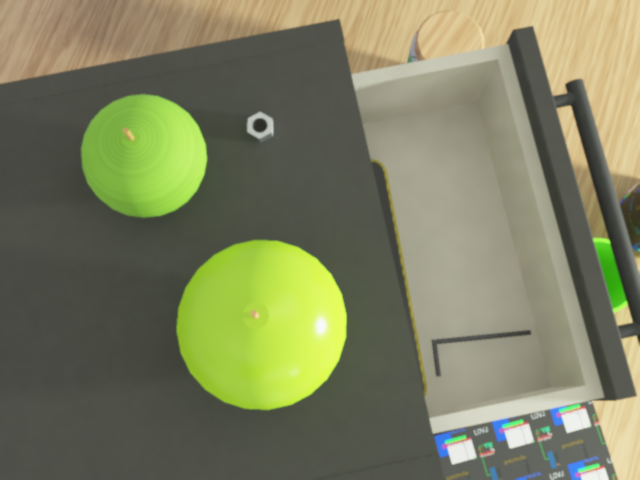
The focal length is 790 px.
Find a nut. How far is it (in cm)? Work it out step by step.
Location: (256, 120)
Endpoints: (260, 112), (260, 142)
Size in pixels = 142 − 112 = 30 px
Actual size ≈ 1.6 cm
Depth = focal length × actual size ÷ size in pixels = 790 × 1.6 ÷ 30 = 42.1 cm
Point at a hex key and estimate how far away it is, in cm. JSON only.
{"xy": [470, 339], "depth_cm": 48.7}
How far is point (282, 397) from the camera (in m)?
0.339
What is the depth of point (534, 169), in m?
0.444
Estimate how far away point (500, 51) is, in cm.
45.8
